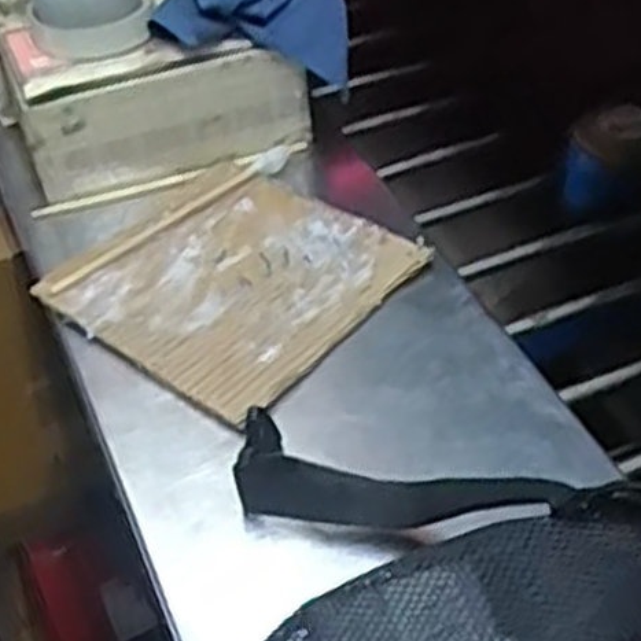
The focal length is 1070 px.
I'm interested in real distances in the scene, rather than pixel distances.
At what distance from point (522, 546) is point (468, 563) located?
2.3 cm

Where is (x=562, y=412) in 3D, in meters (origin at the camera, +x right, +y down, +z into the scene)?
(0.133, 0.051, 0.586)

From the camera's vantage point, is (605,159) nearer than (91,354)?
No

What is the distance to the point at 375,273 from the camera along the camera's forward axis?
0.67 metres

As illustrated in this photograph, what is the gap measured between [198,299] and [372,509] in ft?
0.65

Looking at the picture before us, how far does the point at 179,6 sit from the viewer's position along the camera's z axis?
0.73m

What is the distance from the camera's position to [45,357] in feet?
3.02

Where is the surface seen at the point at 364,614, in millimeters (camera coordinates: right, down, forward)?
(18, 117, 426)

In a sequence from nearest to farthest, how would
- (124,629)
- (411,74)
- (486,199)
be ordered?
(486,199), (411,74), (124,629)

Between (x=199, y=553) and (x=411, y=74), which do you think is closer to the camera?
(x=199, y=553)

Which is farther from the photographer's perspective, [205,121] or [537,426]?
[205,121]

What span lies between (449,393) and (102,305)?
21.9 centimetres

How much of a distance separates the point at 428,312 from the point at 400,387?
0.211 feet

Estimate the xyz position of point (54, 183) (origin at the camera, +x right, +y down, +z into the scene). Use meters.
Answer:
(-0.181, -0.093, 0.736)

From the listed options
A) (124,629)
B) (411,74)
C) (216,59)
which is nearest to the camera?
(216,59)

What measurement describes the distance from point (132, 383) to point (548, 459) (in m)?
0.24

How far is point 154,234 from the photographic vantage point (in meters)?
0.70

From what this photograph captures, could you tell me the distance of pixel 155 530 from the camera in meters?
0.54

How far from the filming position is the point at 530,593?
1.365 feet

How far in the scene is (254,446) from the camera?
543mm

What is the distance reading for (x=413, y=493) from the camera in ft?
1.68

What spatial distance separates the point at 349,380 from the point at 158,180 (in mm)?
235

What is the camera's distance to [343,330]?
0.64 m
